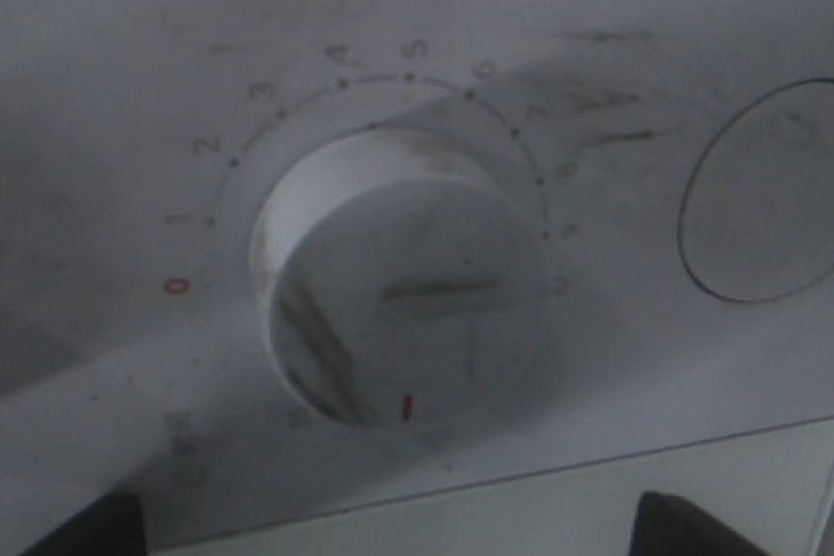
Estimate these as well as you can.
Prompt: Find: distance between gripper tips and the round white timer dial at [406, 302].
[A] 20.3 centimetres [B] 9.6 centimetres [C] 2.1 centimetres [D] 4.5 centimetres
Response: [D]

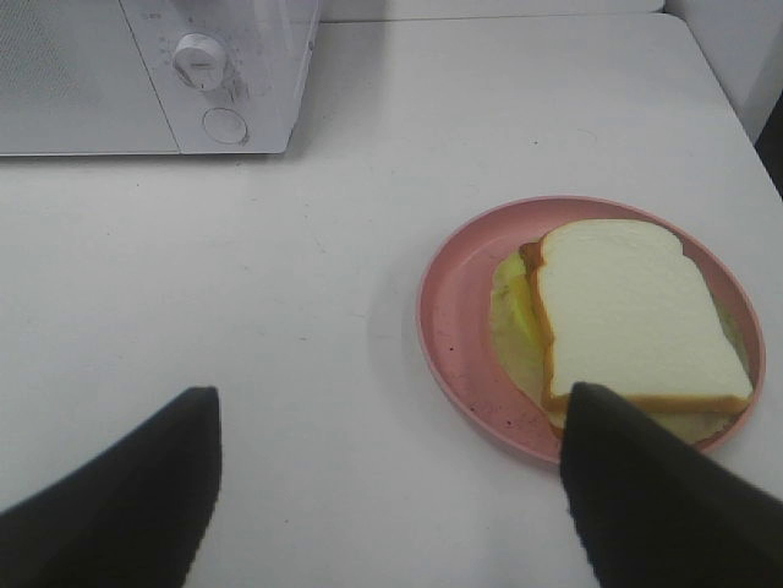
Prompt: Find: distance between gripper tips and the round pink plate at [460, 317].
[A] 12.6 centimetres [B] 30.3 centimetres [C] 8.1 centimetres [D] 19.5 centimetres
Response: [B]

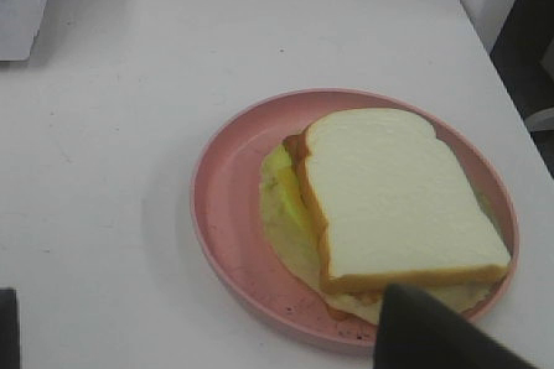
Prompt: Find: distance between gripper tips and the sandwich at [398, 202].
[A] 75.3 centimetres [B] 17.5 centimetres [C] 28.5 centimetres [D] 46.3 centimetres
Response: [C]

